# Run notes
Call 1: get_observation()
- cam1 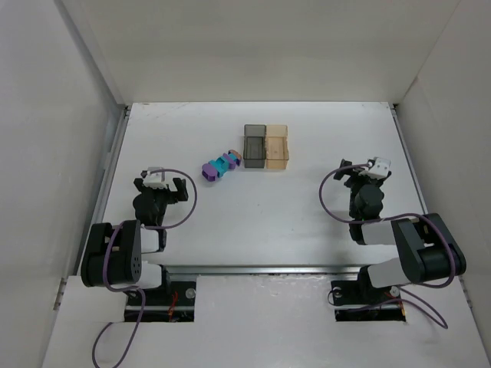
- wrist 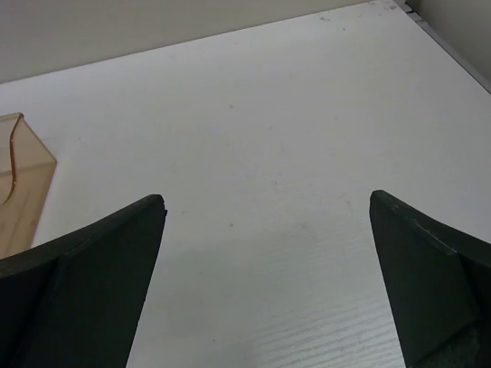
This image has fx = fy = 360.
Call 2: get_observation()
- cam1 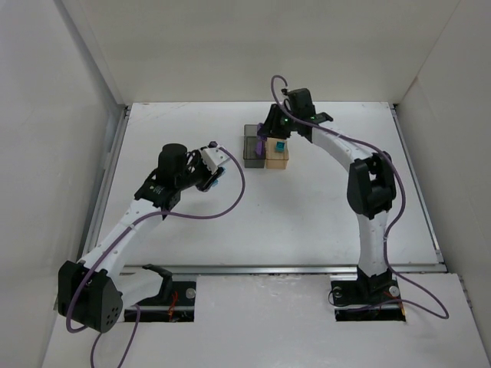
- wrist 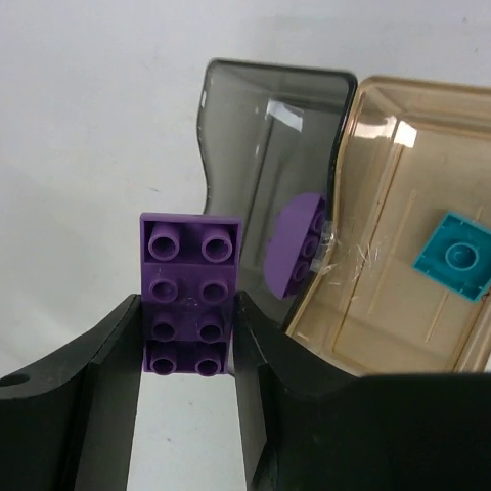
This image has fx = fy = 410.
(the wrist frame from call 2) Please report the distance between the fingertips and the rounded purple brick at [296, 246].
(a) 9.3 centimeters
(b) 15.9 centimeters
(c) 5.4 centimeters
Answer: a
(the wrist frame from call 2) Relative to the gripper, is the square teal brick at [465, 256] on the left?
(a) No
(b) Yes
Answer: a
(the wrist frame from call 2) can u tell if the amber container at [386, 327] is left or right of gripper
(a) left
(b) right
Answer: b
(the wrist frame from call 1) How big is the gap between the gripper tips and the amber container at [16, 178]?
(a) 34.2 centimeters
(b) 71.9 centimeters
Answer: a
